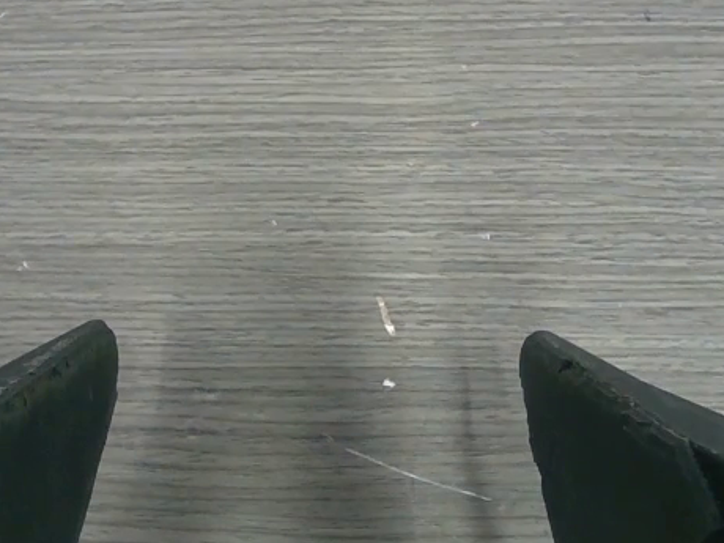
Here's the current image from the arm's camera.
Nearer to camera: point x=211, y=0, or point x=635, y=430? point x=635, y=430
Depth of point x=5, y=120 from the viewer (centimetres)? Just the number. 19.7
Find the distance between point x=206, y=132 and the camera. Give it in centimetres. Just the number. 19.7
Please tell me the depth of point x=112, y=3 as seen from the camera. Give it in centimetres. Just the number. 21.0
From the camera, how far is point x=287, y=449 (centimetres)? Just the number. 17.1
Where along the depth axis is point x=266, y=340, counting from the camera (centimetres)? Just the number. 17.9
